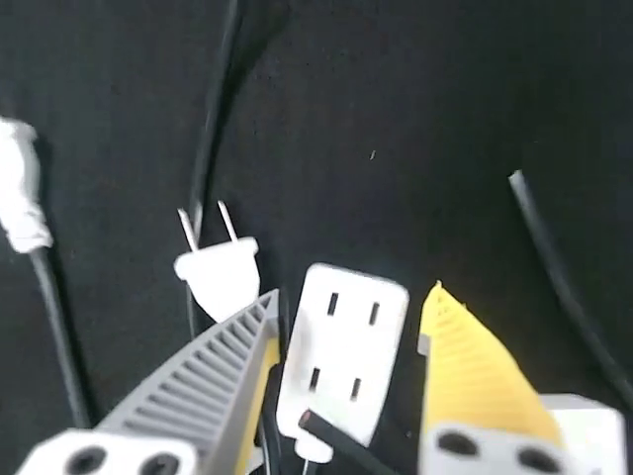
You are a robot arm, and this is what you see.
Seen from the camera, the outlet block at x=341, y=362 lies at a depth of 137 mm.
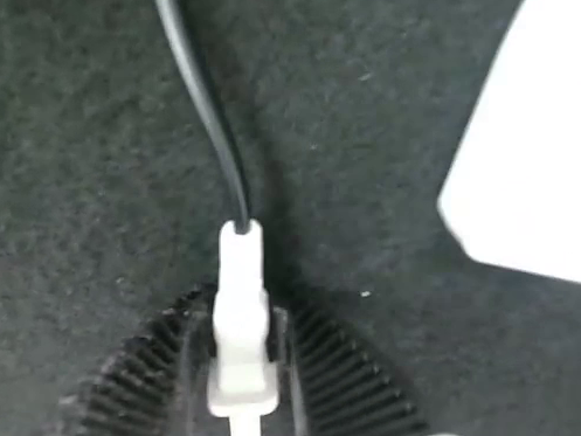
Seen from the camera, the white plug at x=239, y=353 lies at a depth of 112 mm.
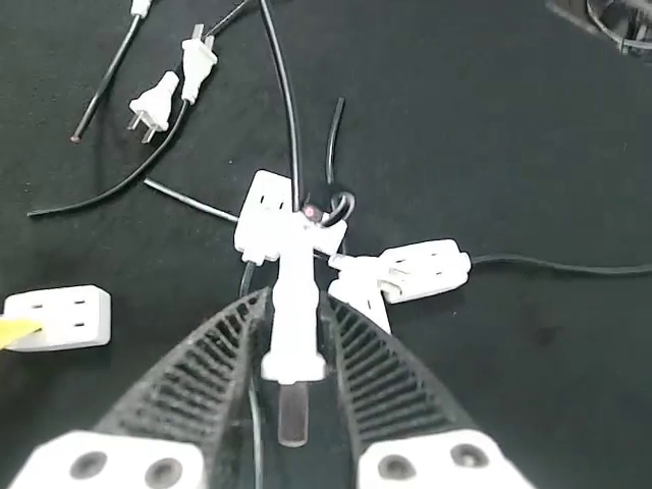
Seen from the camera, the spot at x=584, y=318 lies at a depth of 291 mm.
